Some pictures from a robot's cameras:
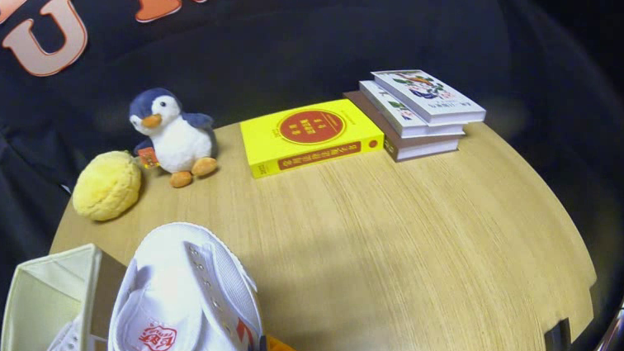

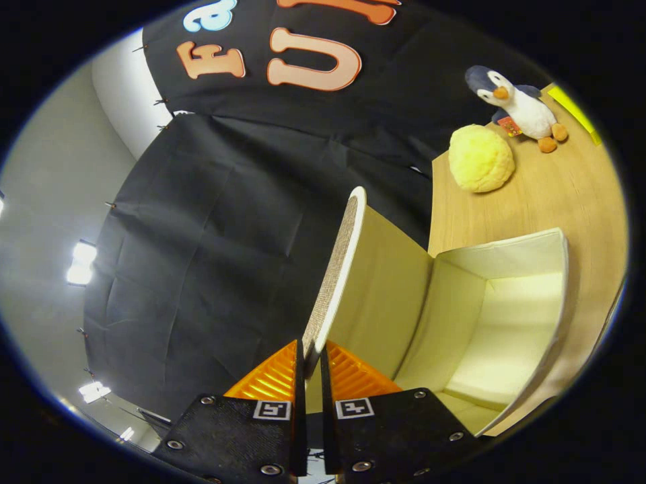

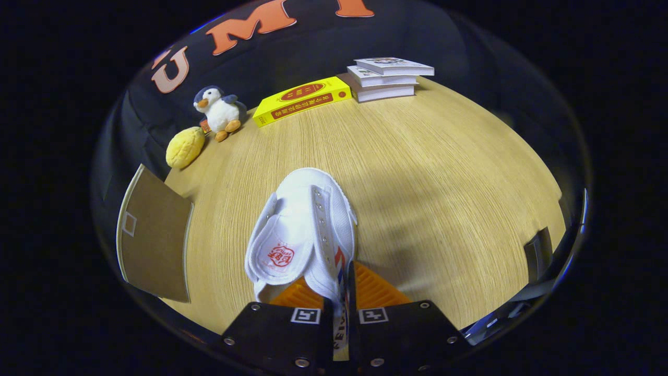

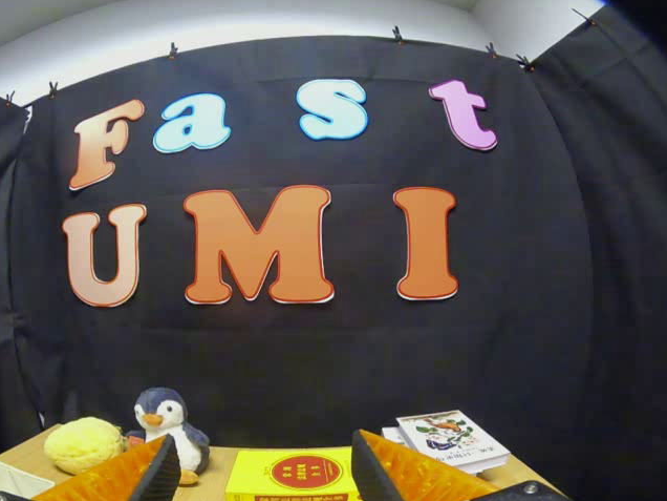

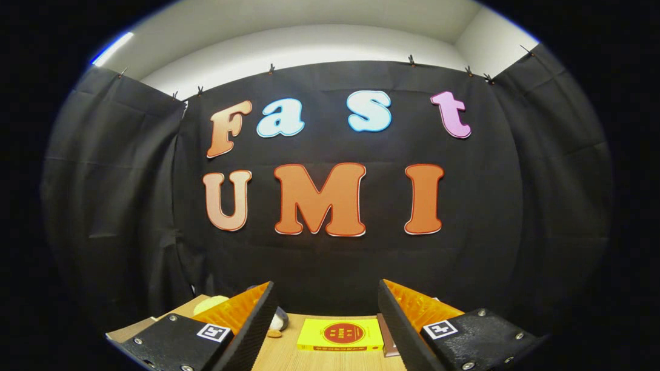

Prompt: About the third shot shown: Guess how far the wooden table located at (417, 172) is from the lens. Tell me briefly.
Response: Roughly 21.3 centimeters from the viewpoint.

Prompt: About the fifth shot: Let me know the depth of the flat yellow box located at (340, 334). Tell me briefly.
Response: It's about 42.2 centimeters away.

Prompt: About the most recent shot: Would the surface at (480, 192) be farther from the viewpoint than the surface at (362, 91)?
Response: no

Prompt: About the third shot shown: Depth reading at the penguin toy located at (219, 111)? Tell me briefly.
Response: Close to 37.0 centimeters.

